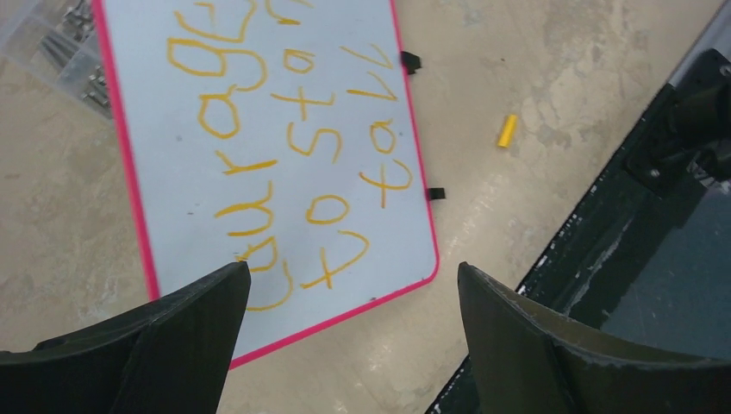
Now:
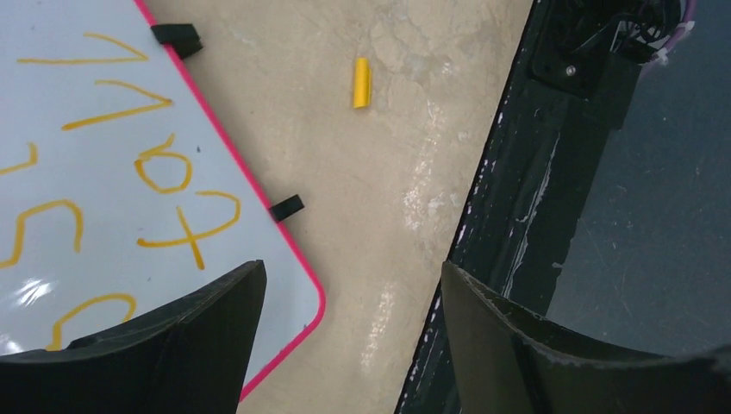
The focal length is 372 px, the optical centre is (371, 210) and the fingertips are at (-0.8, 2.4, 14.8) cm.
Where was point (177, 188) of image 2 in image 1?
[385, 151]
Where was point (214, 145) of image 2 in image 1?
[408, 135]
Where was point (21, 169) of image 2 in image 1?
[323, 105]
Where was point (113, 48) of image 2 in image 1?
[379, 56]
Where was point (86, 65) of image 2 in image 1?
[366, 60]
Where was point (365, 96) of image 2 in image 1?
[507, 140]
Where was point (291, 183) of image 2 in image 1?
[440, 180]
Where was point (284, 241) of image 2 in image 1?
[426, 214]
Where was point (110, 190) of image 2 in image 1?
[356, 136]
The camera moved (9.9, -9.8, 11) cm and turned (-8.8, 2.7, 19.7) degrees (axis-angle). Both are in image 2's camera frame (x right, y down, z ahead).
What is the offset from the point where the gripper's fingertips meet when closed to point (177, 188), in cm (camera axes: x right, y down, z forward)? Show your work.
Same point in image 1: (385, 151)
Lens distortion: small
Without the rotation = (385, 151) rotated by (8.8, -2.7, -19.7) degrees = (336, 93)
Shift in x = 336 - 177 = 159 px
Pixels from centre = 336 - 371 = -35 px
Depth = (focal length · move right - pixels from centre · move ahead) / shift = (372 · 9.9 - (-35) · 11) / 159 = (3682.8 - (-385)) / 159 = 4067.8 / 159 = 25.6 cm
Right of the camera = (x - centre x) · depth / focal length = (177 - 371) · 25.6 / 372 = -13.4 cm
Down from the camera = (y - centre y) · depth / focal length = (188 - 210) · 25.6 / 372 = -1.5 cm
Offset = (right, down, depth) - fingertips = (-13.4, -1.5, 25.6) - (-0.8, 2.4, 14.8) = (-12.6, -3.9, 10.8) cm
If I closed now, would that point be between the fingertips? no
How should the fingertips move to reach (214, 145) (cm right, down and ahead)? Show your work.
Same point in image 1: (408, 135)
Lens distortion: small
Without the rotation = (408, 135) rotated by (8.8, -2.7, -19.7) degrees = (353, 69)
Shift in x = 353 - 214 = 139 px
Pixels from centre = 353 - 371 = -18 px
Depth = (focal length · move right - pixels from centre · move ahead) / shift = (372 · 9.9 - (-18) · 11) / 139 = (3682.8 - (-198)) / 139 = 3880.8 / 139 = 27.9 cm
Right of the camera = (x - centre x) · depth / focal length = (214 - 371) · 27.9 / 372 = -11.8 cm
Down from the camera = (y - centre y) · depth / focal length = (145 - 210) · 27.9 / 372 = -4.9 cm
Offset = (right, down, depth) - fingertips = (-11.8, -4.9, 27.9) - (-0.8, 2.4, 14.8) = (-11.0, -7.3, 13.1) cm
If I closed now, would that point be between the fingertips? no
